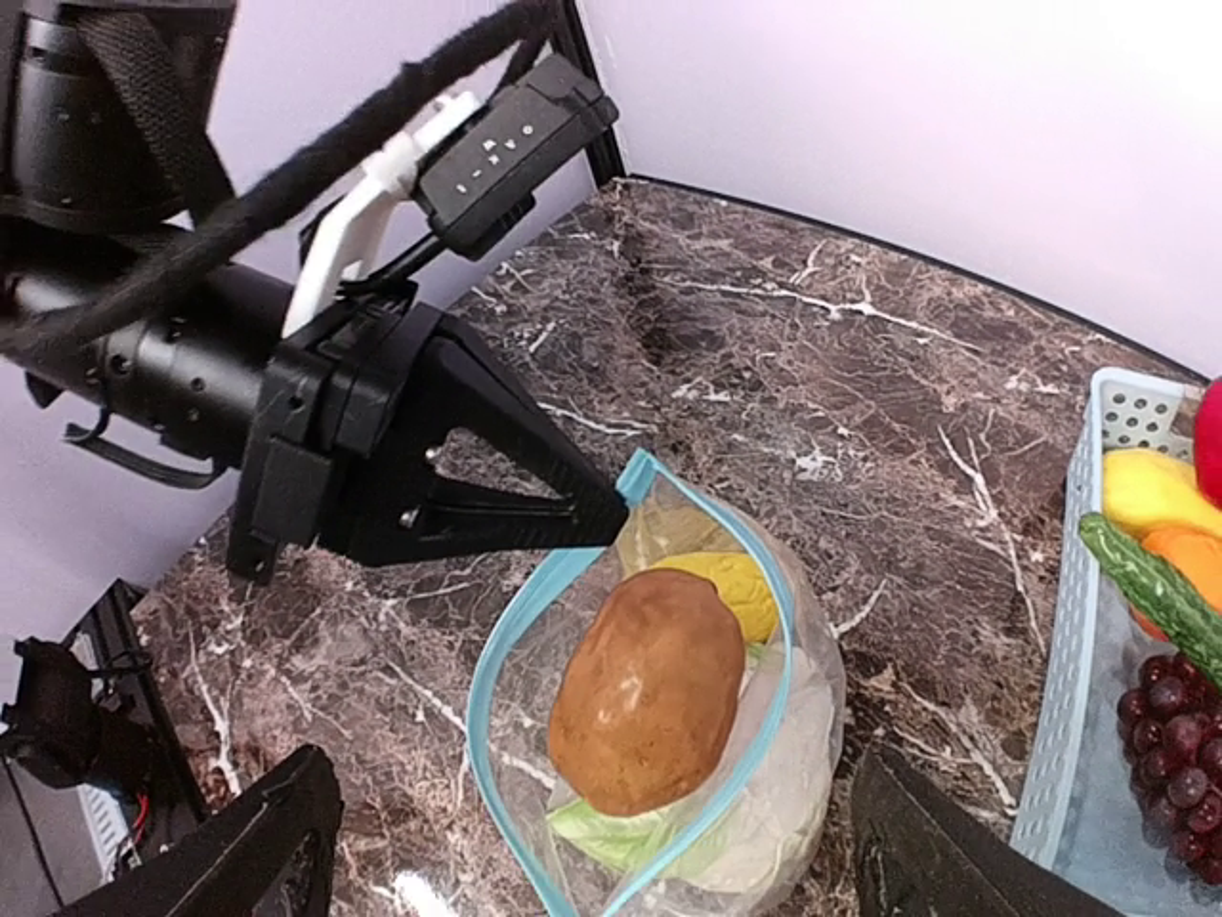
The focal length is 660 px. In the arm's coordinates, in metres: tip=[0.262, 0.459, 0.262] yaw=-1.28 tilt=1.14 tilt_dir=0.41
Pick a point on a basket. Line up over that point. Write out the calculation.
Basket: pixel (1079, 820)
Where the gripper would land: (705, 860)
Error right in the picture ≈ 0.192 m
Error up in the picture ≈ -0.014 m, after correcting for the viewing angle (in raw pixels, the point is above the landing spot)
Picture right, in the arm's axes = (cos(yaw), sin(yaw)) = (cos(-1.28), sin(-1.28)) = (0.287, -0.958)
Picture up, in the arm's axes = (-sin(yaw), cos(yaw)) = (0.958, 0.287)
Move = error right × picture right + error up × picture up = 0.192 × (0.287, -0.958) + (-0.014) × (0.958, 0.287) = (0.042, -0.188) m
New position = tip + move = (0.262, 0.459) + (0.042, -0.188) = (0.304, 0.271) m
Distance to move = √(0.042² + (-0.188)²) = 0.193 m
Lined up to begin with (within 0.02 m)? 0.193 ≥ 0.02, so no
